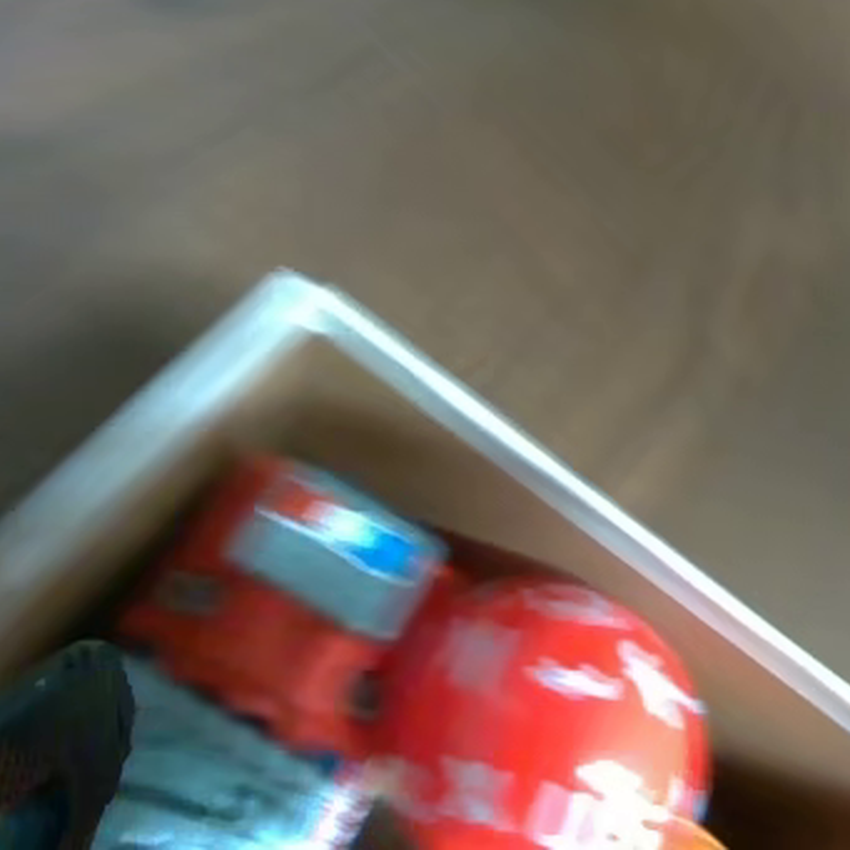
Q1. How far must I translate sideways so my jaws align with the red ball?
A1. Right by 0.9 cm.

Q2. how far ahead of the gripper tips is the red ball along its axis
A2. 3.3 cm.

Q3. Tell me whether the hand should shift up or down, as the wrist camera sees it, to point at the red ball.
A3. Down.

